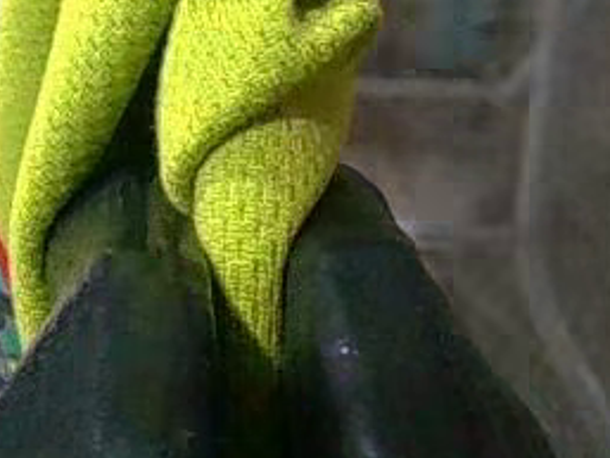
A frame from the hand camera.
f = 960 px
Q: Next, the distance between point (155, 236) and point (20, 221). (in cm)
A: 1.9 centimeters
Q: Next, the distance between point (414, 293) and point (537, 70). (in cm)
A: 85.7 centimeters
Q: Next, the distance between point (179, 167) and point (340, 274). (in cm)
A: 1.7 centimeters
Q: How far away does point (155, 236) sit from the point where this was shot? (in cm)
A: 7.6 centimeters
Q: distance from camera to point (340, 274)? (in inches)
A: 2.7 inches
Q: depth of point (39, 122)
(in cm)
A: 8.4 centimeters
